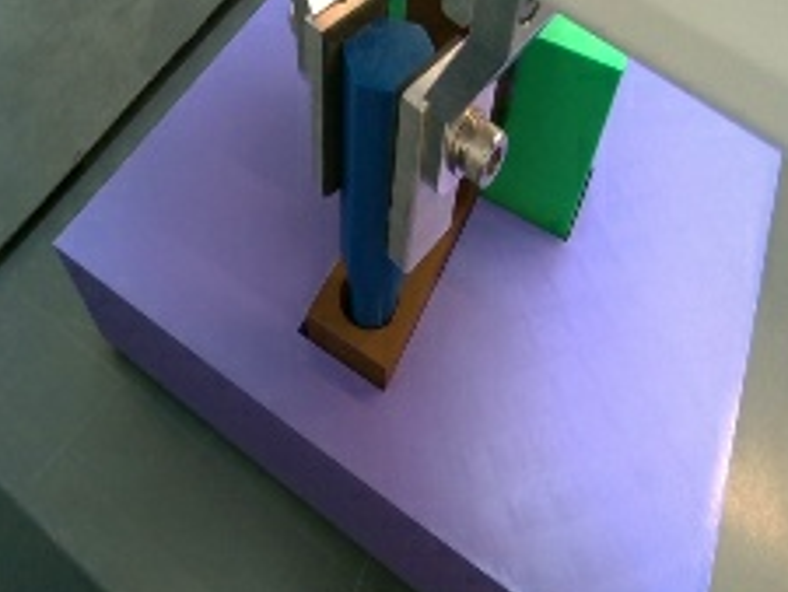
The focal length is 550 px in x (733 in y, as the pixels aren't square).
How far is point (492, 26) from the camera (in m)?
0.102
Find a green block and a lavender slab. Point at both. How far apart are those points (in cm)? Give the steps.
Green block: pixel (565, 82), depth: about 16.5 cm
Lavender slab: pixel (548, 457), depth: about 16.4 cm
Gap in the image plane: about 8.5 cm
Depth gap = 16.5 - 16.4 = 0.1 cm
Straight-line distance = sqrt(gap in the image plane^2 + depth gap^2) = sqrt(8.5^2 + 0.1^2) = 8.5 cm
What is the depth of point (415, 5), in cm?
17.1
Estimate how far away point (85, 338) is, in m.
0.253
